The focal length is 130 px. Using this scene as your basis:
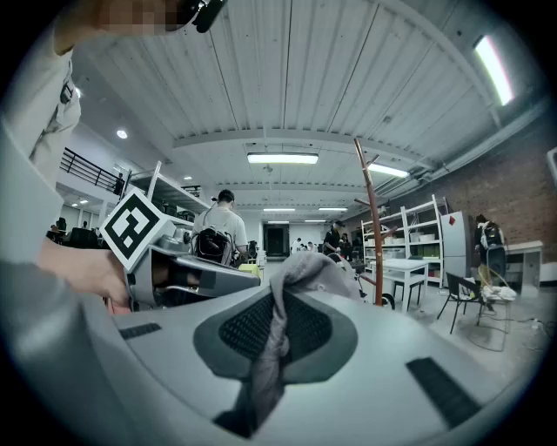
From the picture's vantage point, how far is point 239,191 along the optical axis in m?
3.648

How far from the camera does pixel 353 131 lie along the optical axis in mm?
1730

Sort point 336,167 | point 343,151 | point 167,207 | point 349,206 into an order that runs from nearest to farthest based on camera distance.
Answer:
point 167,207
point 343,151
point 336,167
point 349,206

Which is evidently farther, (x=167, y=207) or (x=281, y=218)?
(x=281, y=218)

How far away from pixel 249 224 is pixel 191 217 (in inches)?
109.36

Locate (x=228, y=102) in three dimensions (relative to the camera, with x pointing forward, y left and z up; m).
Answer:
(1.285, 0.649, 1.482)

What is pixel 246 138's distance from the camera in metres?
1.735

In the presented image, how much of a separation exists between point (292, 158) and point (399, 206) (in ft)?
11.746

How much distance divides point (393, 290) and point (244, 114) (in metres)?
3.449

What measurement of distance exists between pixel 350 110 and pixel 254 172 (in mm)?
2268

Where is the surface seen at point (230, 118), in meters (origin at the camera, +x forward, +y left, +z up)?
(1.548, 0.703, 1.425)

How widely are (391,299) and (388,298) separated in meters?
0.042

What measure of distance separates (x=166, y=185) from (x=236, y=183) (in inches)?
89.86

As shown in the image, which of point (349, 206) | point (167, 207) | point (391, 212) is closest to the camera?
point (167, 207)

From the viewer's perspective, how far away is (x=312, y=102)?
1330mm

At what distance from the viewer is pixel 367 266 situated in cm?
390.6

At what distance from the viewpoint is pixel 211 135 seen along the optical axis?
1740mm

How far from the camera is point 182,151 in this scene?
1.956 m

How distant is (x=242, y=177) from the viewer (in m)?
3.197

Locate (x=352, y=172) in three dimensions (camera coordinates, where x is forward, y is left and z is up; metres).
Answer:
(2.882, -1.769, 1.144)

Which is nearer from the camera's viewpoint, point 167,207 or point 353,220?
point 167,207

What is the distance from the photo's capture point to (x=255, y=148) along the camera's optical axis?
219.1 cm

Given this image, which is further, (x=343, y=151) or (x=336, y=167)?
(x=336, y=167)
